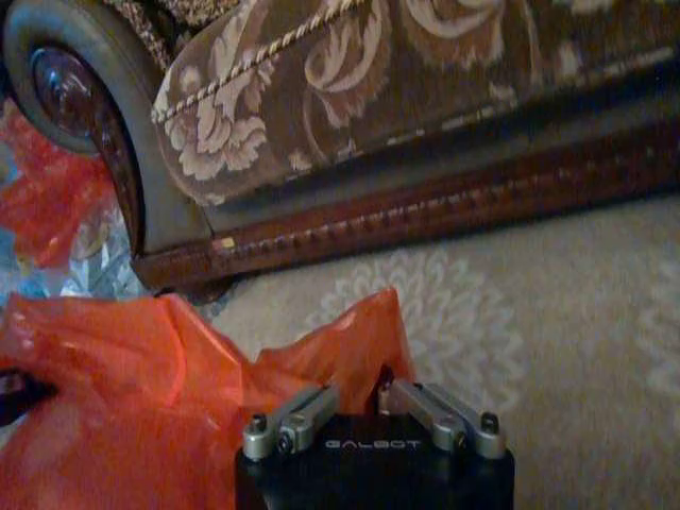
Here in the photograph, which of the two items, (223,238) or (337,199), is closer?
(337,199)

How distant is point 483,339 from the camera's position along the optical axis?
60.9 centimetres

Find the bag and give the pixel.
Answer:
(126, 373)

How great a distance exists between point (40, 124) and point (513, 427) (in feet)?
3.259

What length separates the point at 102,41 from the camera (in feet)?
2.078

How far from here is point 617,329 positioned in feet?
1.766

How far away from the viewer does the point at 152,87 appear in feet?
2.228

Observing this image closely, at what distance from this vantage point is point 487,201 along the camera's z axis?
642mm

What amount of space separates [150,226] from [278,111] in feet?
1.552

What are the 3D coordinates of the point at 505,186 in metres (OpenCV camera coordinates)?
(0.290, -0.102, 0.625)

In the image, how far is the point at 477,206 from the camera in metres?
0.650

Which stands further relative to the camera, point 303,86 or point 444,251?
point 444,251

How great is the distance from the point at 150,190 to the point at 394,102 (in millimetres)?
576

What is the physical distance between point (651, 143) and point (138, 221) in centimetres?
102.0

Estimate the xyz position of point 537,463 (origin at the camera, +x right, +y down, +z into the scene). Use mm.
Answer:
(261, 205, 467)

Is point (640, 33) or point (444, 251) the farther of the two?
point (444, 251)

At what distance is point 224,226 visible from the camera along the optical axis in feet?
2.628

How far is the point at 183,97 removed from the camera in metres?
0.588
